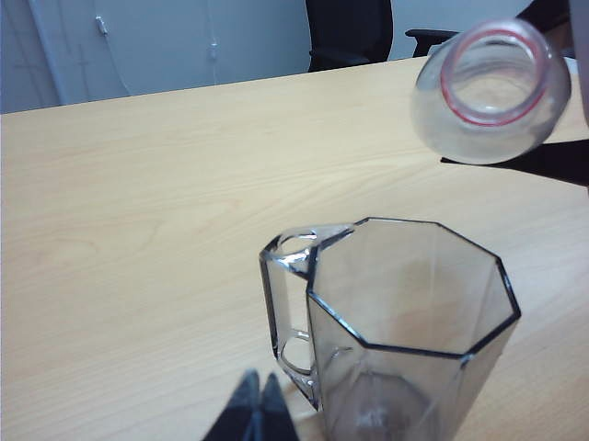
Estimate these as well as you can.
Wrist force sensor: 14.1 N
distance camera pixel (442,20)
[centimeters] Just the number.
219.9
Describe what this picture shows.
A clear, angular mug with a handle stands on a pale wooden table, with the open end of a clear bottle at the upper right and a dark office chair behind.
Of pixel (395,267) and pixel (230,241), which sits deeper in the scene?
pixel (230,241)
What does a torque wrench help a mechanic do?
It helps tighten a bolt or nut to a specific torque.
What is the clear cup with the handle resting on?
The clear cup is resting on the table.
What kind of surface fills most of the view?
It is a light wood-look tabletop.
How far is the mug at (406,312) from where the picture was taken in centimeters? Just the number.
22.0
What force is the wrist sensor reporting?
14.1 N
